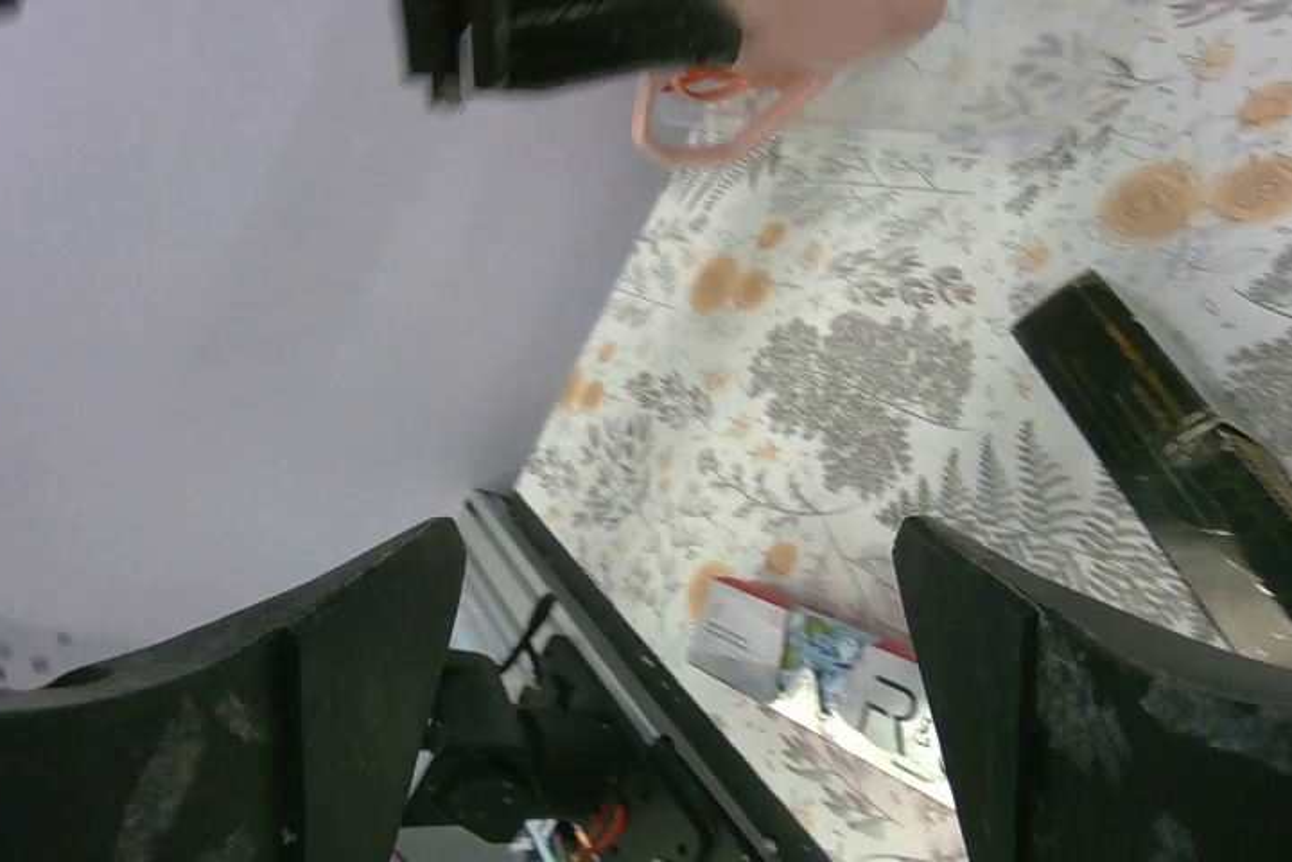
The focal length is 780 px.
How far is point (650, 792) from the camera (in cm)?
45.1
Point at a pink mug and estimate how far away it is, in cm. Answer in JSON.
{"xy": [810, 36], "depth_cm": 25.9}
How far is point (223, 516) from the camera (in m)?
0.630
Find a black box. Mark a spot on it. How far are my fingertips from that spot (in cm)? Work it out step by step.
Where the fingertips would meet: pixel (677, 535), depth ≈ 14.9 cm
Black box: pixel (1258, 552), depth ≈ 24.2 cm
Forward = object depth − fingertip depth = 24.2 − 14.9 = 9.3 cm
Right of the fingertips ≈ 18.2 cm
Down from the fingertips ≈ 1.7 cm
Total distance = √(forward² + right² + down²) = √(9.3² + 18.2² + 1.7²) = 20.5 cm
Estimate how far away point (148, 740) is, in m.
0.063
